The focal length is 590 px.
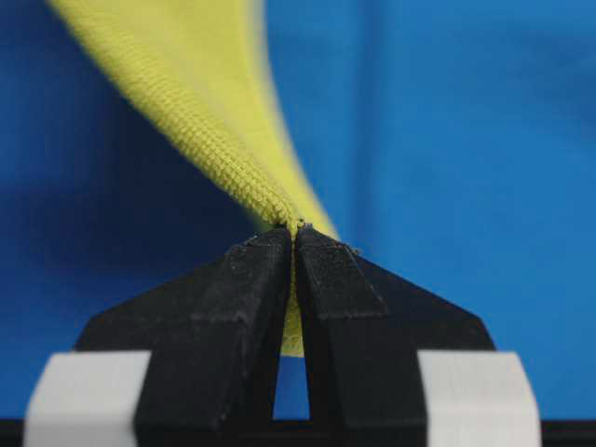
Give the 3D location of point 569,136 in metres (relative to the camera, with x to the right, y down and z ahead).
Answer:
(0.143, -0.042, 0.298)

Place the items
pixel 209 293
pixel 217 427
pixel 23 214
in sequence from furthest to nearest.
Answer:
pixel 23 214 > pixel 209 293 > pixel 217 427

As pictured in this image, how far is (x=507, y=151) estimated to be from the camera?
0.966ft

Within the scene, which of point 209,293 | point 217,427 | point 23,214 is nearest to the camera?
point 217,427

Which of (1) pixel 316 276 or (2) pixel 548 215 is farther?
(2) pixel 548 215

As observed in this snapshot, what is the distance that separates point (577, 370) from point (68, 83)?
0.929 feet

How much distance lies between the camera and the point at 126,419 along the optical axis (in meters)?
0.069

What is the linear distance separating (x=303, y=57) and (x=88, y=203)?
122 mm

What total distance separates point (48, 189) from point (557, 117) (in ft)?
0.821

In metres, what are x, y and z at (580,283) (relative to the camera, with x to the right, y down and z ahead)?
(0.147, 0.032, 0.296)

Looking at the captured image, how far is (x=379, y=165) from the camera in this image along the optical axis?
28.7 cm

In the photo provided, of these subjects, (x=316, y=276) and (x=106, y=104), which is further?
(x=106, y=104)

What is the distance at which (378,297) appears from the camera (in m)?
0.102

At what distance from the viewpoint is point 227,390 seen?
79mm

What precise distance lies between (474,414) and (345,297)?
0.123 feet

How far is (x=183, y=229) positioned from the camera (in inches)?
11.01

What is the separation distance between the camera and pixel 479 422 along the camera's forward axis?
0.069m

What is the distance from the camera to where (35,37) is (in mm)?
275

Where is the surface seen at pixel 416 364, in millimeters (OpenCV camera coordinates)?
(18, 20, 83)

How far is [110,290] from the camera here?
275 millimetres

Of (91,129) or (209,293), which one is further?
(91,129)

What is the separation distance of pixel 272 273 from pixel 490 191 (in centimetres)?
20.3

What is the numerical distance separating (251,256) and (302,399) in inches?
6.94
